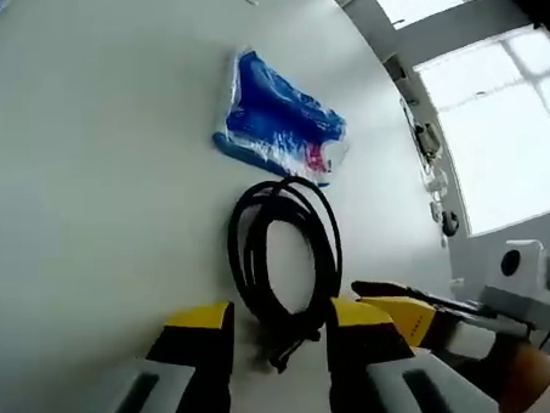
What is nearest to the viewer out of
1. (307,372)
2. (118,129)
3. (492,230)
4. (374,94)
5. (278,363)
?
(118,129)

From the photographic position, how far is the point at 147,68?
129 millimetres

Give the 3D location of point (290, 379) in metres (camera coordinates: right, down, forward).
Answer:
(0.011, 0.128, 0.158)

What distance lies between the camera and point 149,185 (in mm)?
121

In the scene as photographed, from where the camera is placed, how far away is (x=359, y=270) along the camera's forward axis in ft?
0.899

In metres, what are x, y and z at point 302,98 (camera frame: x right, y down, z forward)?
(0.029, -0.112, 0.251)

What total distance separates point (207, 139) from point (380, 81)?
815 mm

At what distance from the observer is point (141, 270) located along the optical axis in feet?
0.354

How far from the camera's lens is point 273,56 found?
24.4 centimetres

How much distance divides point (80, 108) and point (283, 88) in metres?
0.146

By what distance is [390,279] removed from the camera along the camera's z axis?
1.142ft

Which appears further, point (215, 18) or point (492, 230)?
point (492, 230)

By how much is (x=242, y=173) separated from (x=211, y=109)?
0.161ft

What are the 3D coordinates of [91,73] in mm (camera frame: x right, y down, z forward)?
(-101, -70, 99)

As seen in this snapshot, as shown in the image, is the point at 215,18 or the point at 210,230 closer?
the point at 210,230

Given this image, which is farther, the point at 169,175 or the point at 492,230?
the point at 492,230

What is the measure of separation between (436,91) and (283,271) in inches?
101.03

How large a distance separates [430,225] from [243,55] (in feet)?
2.840

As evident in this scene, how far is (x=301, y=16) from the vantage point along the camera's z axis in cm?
35.4

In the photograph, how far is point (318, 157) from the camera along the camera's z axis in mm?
243

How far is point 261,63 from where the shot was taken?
159 millimetres

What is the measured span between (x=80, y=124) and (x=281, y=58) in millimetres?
229

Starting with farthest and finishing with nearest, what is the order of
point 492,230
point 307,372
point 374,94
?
1. point 492,230
2. point 374,94
3. point 307,372
